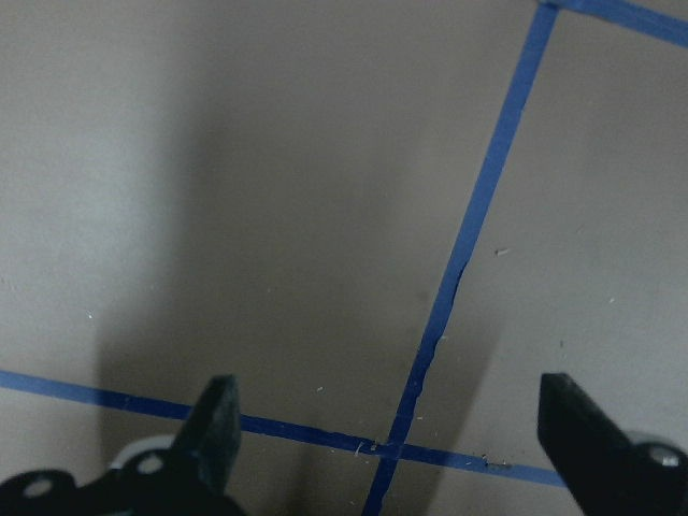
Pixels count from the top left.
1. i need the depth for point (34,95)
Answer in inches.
Somewhere near 8.9 in.
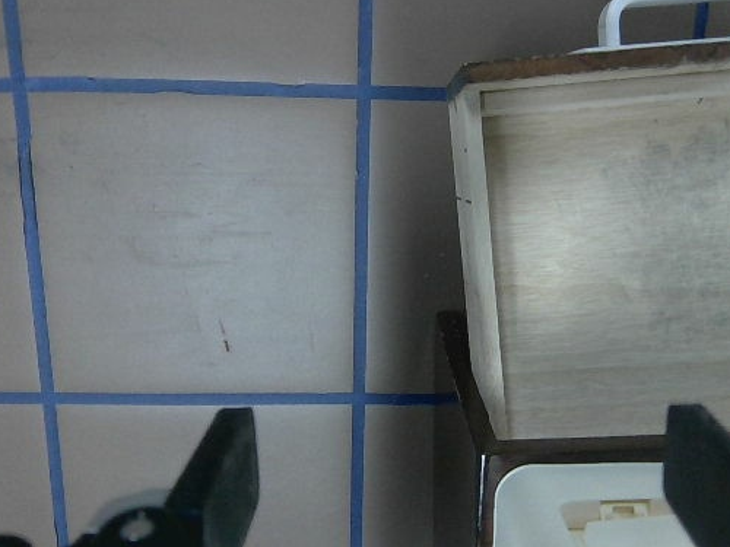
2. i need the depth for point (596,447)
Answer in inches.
Somewhere near 12.7 in.
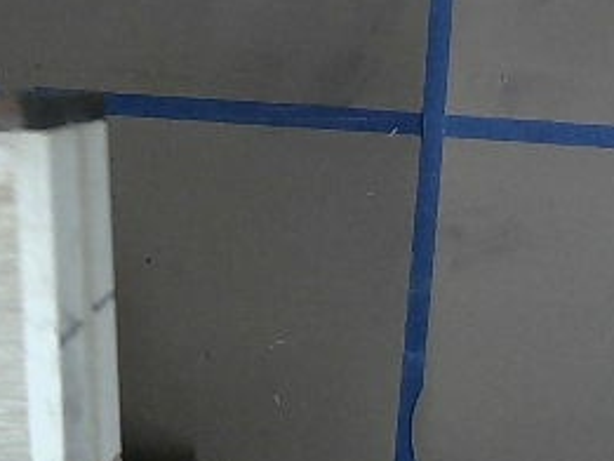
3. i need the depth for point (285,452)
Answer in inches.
Somewhere near 19.9 in.
